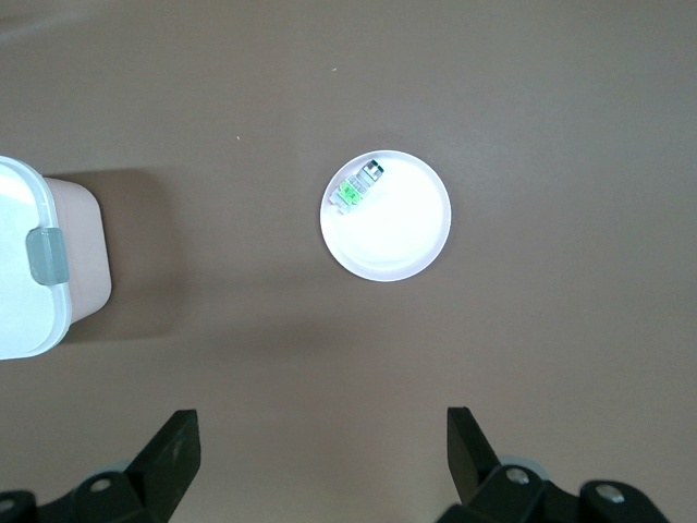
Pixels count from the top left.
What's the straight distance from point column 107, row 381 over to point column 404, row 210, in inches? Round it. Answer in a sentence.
The segment joining point column 107, row 381 and point column 404, row 210 has a length of 21 inches.

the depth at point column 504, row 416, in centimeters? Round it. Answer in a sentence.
The z-distance from the camera to point column 504, row 416 is 64 centimeters.

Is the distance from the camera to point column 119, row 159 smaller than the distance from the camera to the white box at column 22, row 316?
No.

